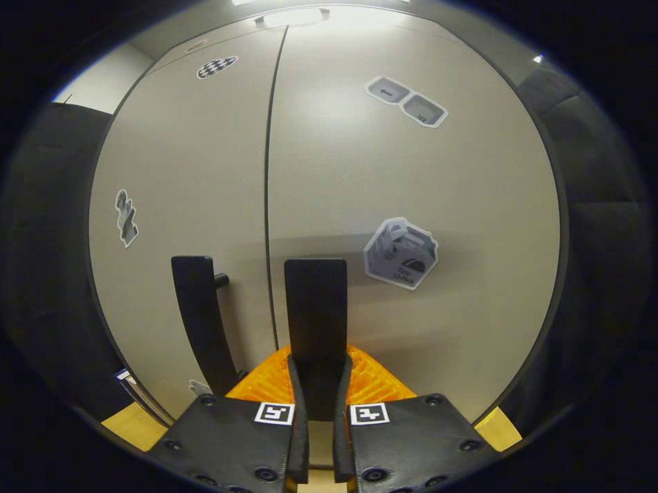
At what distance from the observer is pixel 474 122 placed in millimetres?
118

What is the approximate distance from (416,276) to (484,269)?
0.181 ft

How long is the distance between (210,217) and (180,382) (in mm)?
215

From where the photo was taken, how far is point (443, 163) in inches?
4.89

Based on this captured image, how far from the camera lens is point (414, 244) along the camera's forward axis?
0.424ft

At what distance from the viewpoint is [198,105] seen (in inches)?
5.21

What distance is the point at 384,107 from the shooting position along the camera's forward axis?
12.4 centimetres

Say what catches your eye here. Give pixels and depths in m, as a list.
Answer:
- beige double-door shoe cabinet (320, 110): 0.127 m

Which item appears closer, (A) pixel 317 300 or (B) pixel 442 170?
(A) pixel 317 300

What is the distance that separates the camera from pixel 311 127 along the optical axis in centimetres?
12.9

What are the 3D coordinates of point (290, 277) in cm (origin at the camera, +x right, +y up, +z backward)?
(-1.8, -1.7, -10.2)

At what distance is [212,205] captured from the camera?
0.14m

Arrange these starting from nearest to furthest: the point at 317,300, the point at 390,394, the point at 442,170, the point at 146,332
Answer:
the point at 390,394
the point at 317,300
the point at 442,170
the point at 146,332

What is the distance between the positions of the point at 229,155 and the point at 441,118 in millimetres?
159

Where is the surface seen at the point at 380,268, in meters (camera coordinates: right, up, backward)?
(0.032, -0.015, -0.132)

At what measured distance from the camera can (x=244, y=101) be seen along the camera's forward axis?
131 mm

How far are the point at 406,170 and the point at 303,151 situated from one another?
2.66 inches
